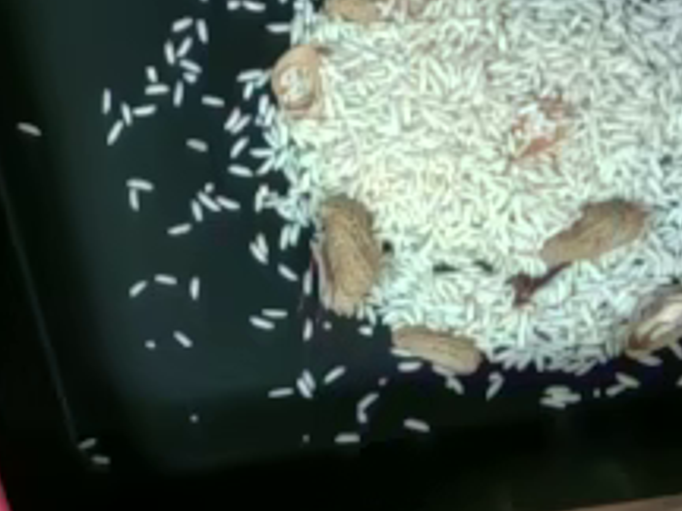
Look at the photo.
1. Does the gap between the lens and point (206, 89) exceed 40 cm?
nope
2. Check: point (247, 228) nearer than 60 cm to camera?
yep
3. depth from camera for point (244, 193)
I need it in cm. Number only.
29
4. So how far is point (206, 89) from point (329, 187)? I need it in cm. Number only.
4
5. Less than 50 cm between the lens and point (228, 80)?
yep
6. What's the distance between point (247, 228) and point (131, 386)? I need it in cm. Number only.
6
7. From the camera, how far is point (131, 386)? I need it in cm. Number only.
30
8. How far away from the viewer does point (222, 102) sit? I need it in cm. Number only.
28
